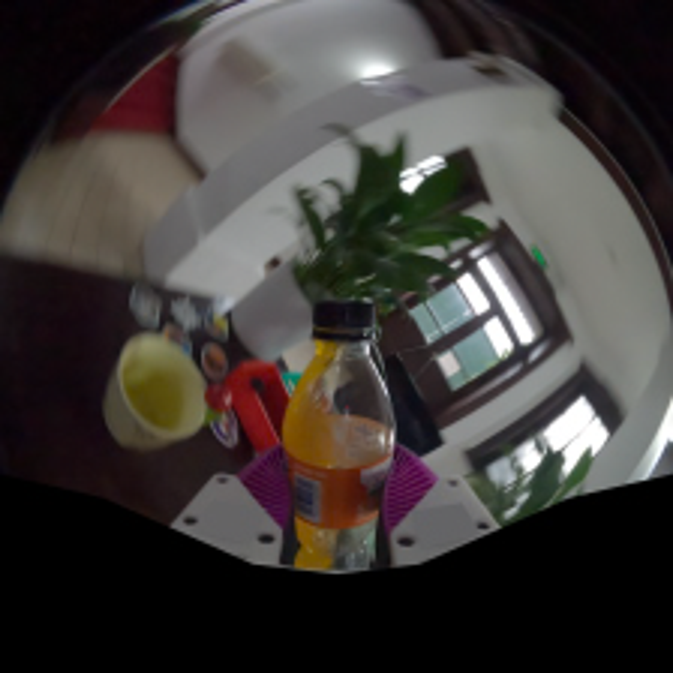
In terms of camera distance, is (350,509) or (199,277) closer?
(350,509)

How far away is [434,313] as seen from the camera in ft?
11.38

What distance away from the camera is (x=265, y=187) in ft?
3.11

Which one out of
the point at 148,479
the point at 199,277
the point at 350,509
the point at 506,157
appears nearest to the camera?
the point at 350,509

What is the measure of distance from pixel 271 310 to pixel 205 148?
10.121 ft

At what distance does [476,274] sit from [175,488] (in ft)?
12.65

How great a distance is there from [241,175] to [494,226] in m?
3.20

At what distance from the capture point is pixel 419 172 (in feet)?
9.12

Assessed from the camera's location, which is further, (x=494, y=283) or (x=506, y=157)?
(x=494, y=283)

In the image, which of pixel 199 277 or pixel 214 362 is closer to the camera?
pixel 214 362

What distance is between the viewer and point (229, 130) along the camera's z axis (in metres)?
2.10

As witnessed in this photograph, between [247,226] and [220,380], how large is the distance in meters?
0.97

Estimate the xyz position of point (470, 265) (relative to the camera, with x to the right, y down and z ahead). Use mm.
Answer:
(1864, -977, 3288)

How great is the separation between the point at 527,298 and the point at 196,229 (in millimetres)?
3893

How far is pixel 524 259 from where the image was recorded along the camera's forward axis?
2.64 m

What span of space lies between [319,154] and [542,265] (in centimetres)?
317.9

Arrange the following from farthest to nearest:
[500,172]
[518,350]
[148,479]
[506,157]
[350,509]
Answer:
[518,350] → [500,172] → [506,157] → [148,479] → [350,509]

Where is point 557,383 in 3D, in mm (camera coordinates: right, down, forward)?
(2893, 634, 2479)

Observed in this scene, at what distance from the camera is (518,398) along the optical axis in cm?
269.9

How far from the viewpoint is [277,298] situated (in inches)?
17.81

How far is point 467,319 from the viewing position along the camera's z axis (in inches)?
130.44

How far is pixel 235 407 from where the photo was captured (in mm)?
361

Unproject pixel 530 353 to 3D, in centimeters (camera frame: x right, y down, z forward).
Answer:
(267.6, 25.1, 292.3)
